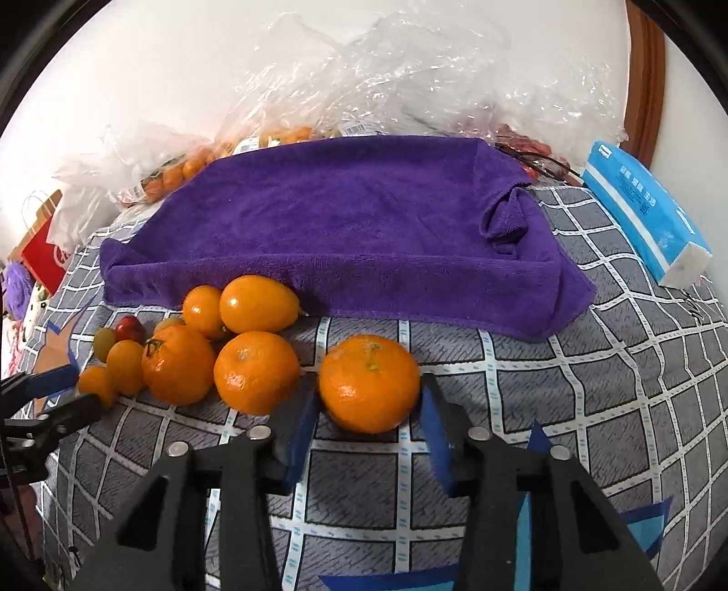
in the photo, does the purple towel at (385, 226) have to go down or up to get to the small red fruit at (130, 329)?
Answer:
down
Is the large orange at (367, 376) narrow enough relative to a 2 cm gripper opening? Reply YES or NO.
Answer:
NO
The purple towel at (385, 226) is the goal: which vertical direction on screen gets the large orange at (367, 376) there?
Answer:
up
